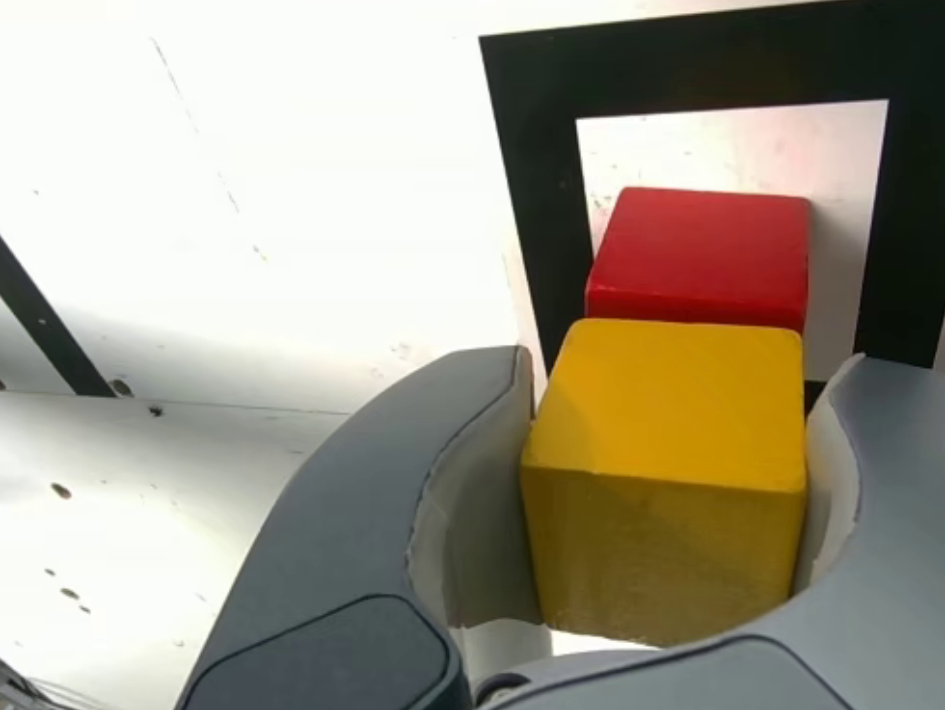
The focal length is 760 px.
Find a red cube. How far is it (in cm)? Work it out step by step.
Position in the image: (704, 257)
Edge pixels: (599, 250), (810, 265)
Size in pixels = sqrt((810 - 599)**2 + (265 - 250)**2) = 212 px
Physical size ~ 4.0 cm
Depth = focal length * physical size / size in pixels = 760 * 4.0 / 212 = 14.3 cm
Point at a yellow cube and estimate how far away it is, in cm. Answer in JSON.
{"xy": [668, 473], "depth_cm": 9.9}
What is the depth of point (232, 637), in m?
0.073
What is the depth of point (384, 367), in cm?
22.8
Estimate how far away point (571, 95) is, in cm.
15.6
